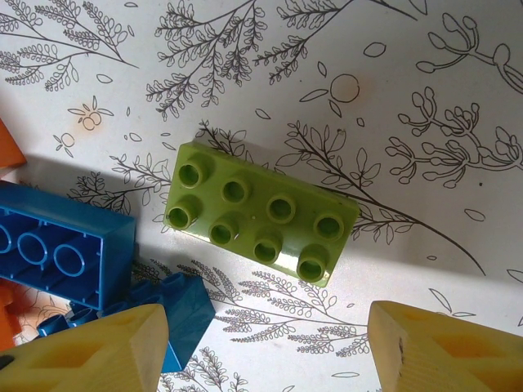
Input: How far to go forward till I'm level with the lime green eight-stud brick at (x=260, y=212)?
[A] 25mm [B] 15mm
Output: A
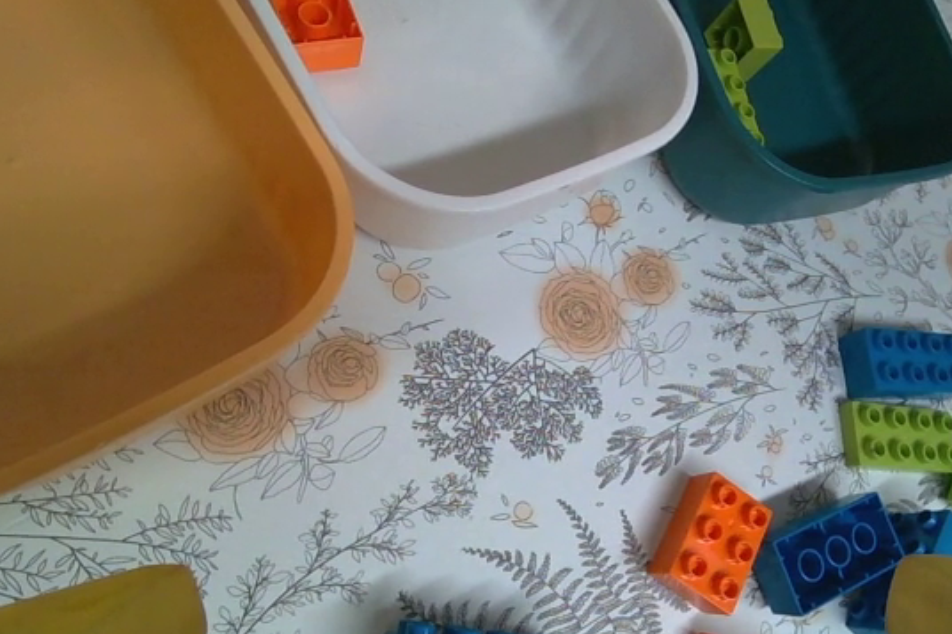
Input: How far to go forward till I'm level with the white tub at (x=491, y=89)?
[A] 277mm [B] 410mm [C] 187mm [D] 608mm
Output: A
